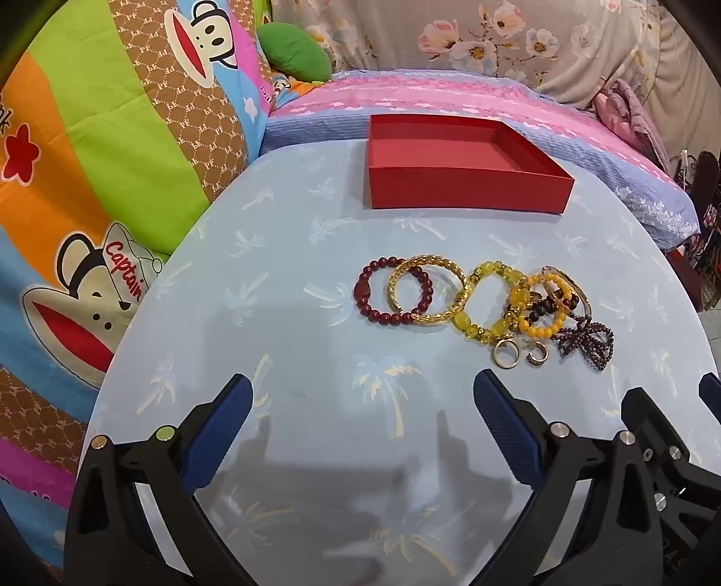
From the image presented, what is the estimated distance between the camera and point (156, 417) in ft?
0.486

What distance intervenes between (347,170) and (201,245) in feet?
0.713

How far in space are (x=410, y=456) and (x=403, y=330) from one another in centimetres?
8.5

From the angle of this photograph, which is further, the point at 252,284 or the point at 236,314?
the point at 252,284

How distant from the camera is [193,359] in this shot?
18.1cm

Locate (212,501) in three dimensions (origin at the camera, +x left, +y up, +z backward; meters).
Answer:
(0.089, -0.126, -0.114)

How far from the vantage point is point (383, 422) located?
148 millimetres

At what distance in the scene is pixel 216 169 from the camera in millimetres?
348

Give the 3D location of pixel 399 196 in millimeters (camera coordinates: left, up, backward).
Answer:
(-40, 99, -272)

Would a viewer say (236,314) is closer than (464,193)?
Yes

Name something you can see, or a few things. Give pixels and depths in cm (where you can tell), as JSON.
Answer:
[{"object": "gold ring", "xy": [496, 361]}, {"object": "round table", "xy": [293, 253], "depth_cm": 25.0}, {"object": "cartoon quilt", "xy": [113, 135]}, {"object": "twisted gold bangle", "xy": [433, 260]}, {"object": "dark red bead bracelet", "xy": [363, 289]}, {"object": "purple bead strand", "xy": [586, 345]}]

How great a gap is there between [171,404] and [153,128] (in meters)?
0.330

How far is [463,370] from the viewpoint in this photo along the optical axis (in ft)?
0.540

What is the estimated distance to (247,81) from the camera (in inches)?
15.93

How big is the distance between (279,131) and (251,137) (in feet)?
0.299

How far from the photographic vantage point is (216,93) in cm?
31.9

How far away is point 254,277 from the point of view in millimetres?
233

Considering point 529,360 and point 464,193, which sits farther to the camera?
point 464,193
